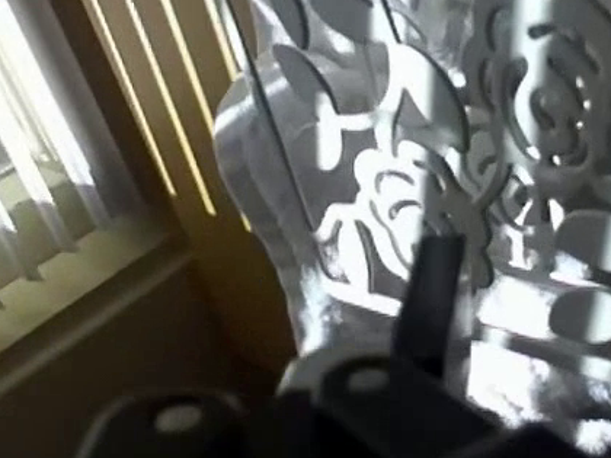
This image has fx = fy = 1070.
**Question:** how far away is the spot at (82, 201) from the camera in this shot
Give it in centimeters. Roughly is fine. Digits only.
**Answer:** 57

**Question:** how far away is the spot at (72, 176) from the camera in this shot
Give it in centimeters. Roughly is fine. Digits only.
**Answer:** 56

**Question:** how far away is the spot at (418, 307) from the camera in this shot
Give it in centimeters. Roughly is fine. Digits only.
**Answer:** 13

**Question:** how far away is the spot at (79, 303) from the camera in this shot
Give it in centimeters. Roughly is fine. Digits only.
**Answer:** 56

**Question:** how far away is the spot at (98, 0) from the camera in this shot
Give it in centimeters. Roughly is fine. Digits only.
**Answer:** 46

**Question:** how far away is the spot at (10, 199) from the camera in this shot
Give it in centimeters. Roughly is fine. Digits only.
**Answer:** 55

